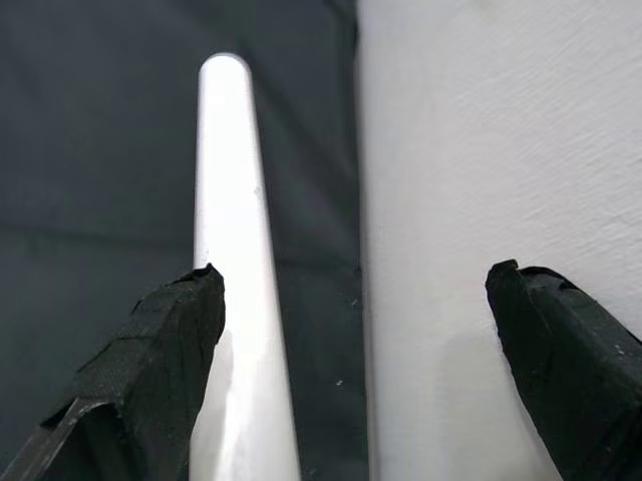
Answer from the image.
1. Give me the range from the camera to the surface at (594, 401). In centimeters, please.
6.5
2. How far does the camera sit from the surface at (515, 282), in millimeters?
88
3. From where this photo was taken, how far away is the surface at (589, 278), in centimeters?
10.0
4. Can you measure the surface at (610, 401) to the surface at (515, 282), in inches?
1.2
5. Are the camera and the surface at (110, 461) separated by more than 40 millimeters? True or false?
True
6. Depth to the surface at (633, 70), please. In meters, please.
0.096
